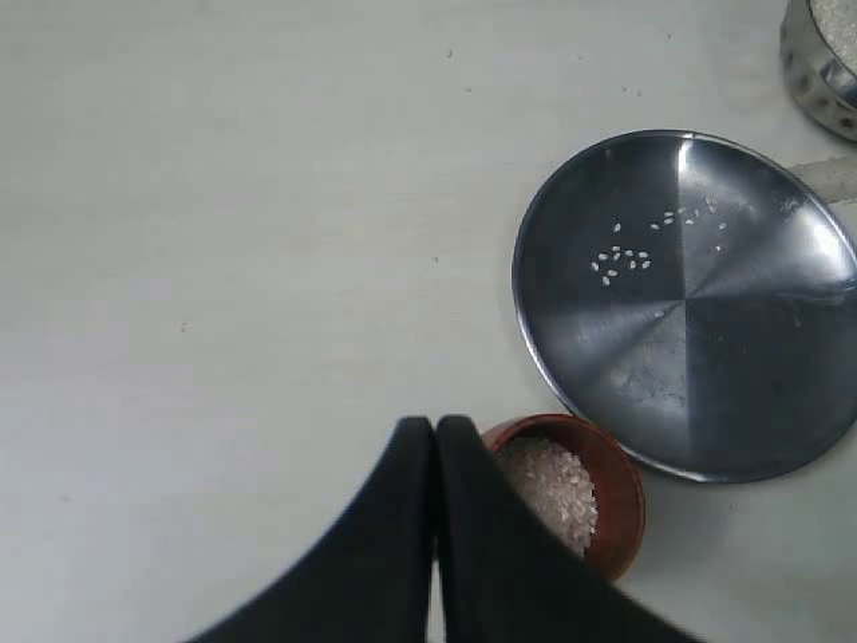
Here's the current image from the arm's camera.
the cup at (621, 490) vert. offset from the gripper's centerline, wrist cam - down: 0.104 metres
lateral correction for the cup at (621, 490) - right
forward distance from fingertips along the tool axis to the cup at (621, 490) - 0.131 metres
